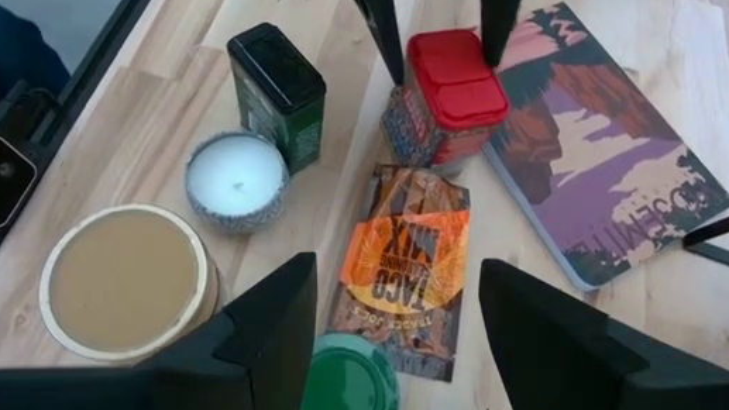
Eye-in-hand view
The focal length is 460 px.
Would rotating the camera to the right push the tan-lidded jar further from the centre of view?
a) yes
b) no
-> a)
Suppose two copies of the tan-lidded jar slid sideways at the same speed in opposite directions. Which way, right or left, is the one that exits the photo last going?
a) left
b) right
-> b)
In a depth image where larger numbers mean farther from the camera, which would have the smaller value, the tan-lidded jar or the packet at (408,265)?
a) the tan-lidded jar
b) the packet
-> a)
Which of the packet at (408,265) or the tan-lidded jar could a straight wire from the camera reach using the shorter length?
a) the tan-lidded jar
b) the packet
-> a)
